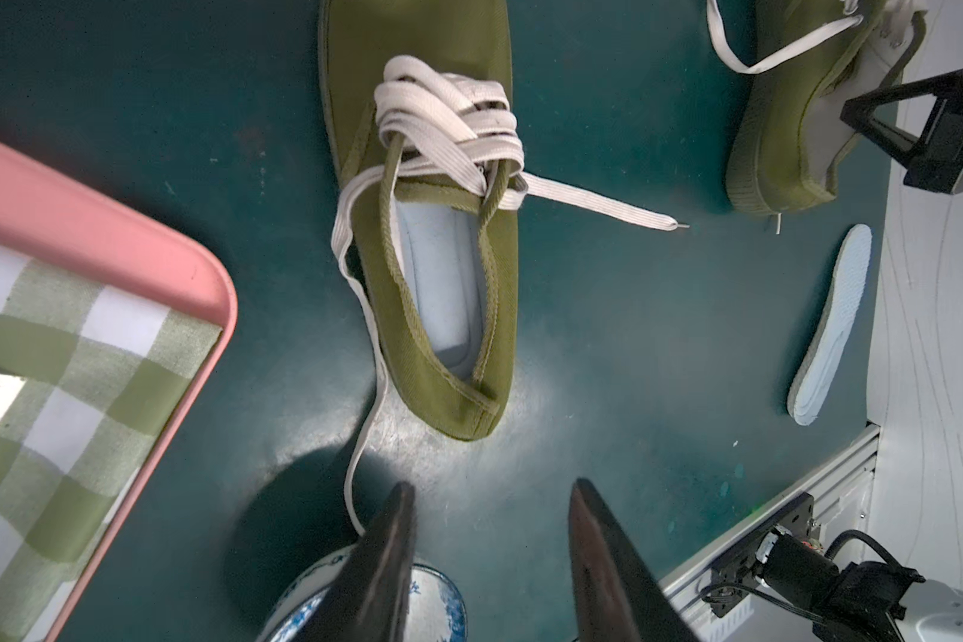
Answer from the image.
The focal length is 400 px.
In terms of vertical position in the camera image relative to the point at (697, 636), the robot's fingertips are further up.
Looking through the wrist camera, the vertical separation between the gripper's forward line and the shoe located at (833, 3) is 12.8 centimetres up.
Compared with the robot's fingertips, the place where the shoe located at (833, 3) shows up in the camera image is higher.
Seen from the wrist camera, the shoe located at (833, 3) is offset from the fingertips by 25.3 centimetres right.
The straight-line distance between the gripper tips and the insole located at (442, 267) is 14.9 centimetres.
